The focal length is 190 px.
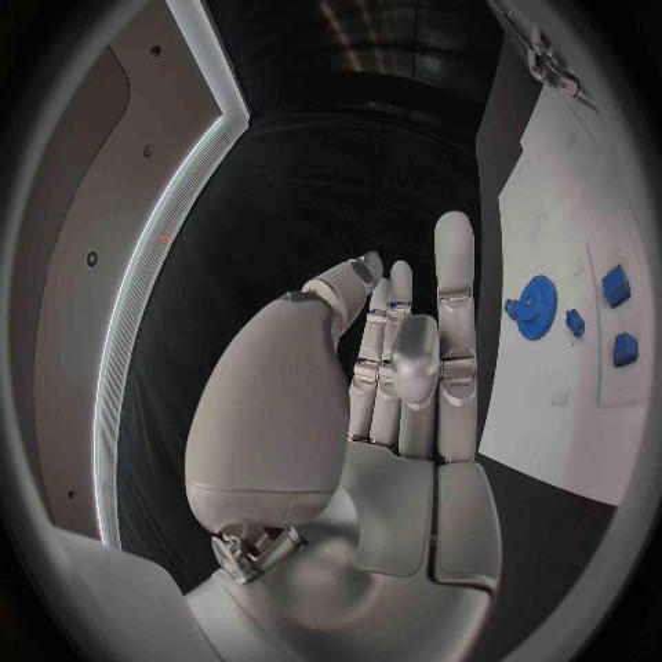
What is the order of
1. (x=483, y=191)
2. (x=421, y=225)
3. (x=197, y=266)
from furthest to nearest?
(x=197, y=266)
(x=421, y=225)
(x=483, y=191)

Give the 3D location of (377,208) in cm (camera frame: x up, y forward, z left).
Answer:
(36.1, 62.0, -16.2)

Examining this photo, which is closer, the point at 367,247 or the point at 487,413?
the point at 487,413

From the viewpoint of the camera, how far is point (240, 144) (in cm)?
109.6

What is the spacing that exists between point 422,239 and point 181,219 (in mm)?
1546

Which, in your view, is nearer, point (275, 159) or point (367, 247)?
point (367, 247)

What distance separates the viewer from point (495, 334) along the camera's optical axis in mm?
223

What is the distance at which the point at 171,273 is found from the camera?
89.8 centimetres

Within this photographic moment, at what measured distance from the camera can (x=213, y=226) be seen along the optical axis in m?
0.865

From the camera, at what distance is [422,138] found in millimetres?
650

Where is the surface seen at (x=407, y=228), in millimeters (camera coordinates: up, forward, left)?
(284, 575, -256)

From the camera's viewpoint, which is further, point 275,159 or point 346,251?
point 275,159

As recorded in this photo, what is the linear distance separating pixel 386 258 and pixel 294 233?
36.4cm

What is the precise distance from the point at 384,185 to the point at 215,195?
41.64 inches

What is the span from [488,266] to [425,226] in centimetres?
34.1

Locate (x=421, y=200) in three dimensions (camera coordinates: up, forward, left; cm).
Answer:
(38.9, 58.4, -32.8)

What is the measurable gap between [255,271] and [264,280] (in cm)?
6.4

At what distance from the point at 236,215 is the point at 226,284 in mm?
338

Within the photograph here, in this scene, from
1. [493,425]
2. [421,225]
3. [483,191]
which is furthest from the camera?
[421,225]

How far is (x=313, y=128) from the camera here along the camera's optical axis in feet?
2.829

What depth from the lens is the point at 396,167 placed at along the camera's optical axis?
644mm

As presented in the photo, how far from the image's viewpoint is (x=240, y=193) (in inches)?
34.23

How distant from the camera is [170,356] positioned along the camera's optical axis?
73.3cm
